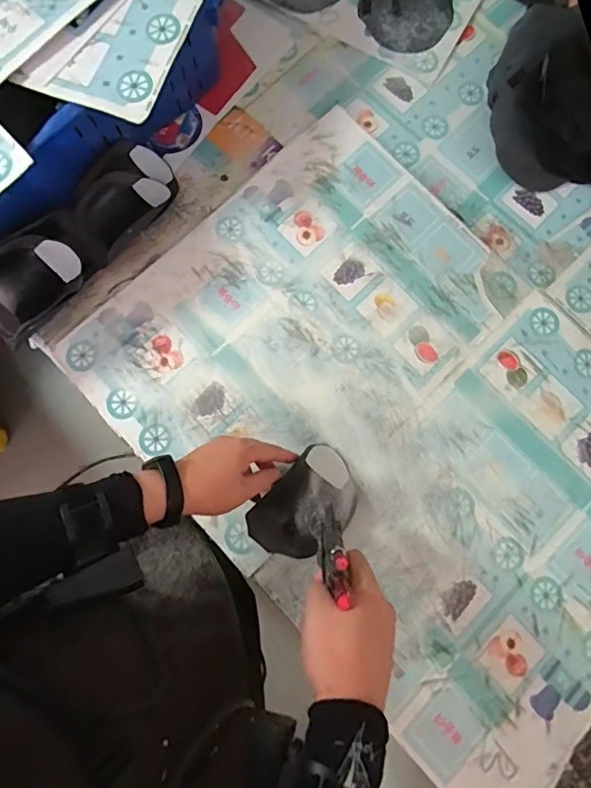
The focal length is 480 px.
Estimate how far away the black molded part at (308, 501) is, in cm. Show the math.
Endpoints: (345, 459), (261, 547)
Real size ≈ 14.8 cm
Size in pixels = √((345 - 261)² + (547 - 459)²) = 122 px
Depth = focal length × real size / size in pixels = 480 × 14.8 / 122 = 58.2 cm
